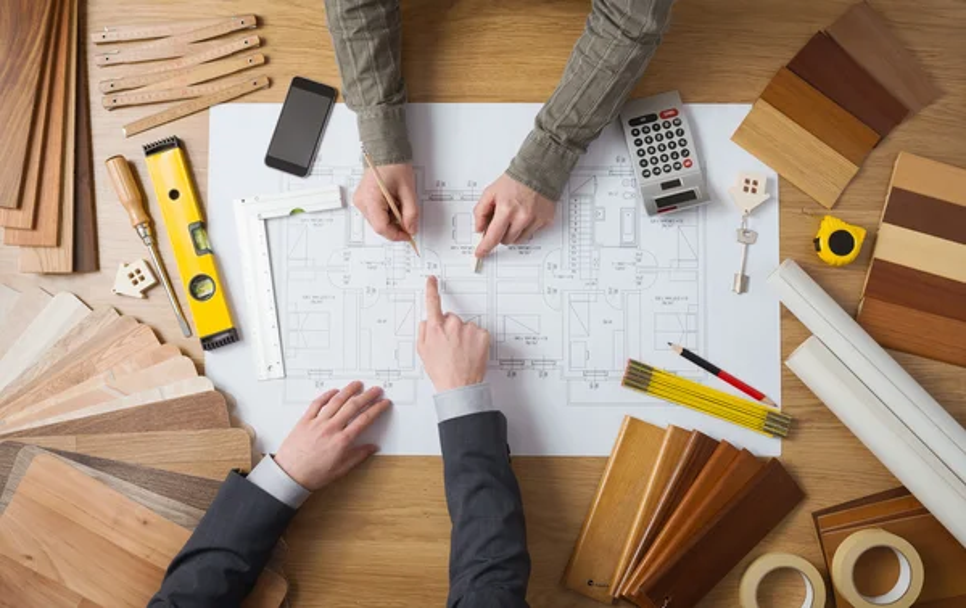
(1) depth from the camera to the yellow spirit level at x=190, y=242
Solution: About 134.5 cm.
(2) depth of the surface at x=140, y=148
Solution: About 136.8 cm.
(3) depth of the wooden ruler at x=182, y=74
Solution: About 136.8 cm.
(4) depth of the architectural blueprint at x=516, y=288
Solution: About 134.5 cm.
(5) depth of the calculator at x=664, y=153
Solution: About 135.0 cm.
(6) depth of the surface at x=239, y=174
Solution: About 136.1 cm.
